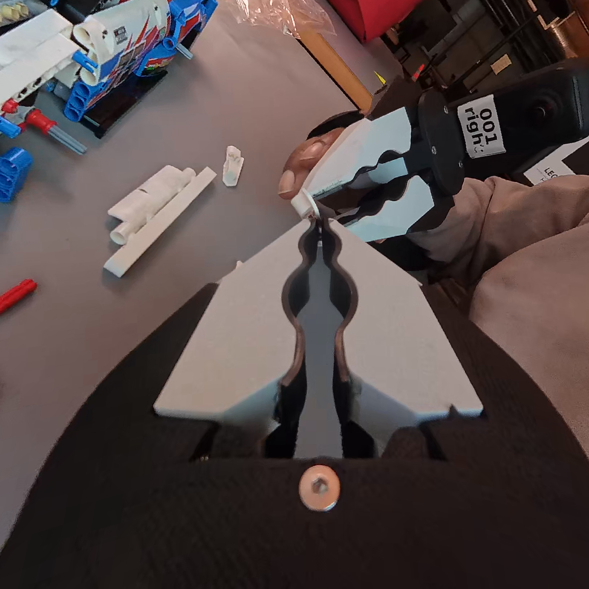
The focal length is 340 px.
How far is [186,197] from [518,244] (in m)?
0.350

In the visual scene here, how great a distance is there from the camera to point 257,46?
1.313 feet

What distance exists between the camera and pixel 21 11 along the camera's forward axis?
0.142 meters

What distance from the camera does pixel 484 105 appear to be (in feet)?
0.673

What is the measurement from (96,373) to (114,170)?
0.344 ft

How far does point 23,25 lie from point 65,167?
0.181 ft

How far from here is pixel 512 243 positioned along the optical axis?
1.183ft

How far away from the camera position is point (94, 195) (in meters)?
0.166

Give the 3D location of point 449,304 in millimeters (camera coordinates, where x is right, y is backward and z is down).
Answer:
(41, -87, 2)

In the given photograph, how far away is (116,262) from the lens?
0.151m

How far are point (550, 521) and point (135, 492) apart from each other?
60mm

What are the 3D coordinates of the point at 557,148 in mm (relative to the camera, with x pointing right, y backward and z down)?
(554, -644, -309)

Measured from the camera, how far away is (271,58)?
0.412 m

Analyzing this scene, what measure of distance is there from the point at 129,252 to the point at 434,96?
0.207 meters

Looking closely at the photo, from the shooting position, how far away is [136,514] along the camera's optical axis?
0.176 feet

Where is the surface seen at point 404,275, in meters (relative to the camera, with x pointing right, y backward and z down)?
(0.033, -0.098, -0.007)

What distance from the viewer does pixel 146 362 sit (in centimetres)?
7.9

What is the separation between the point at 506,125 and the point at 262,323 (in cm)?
21.9
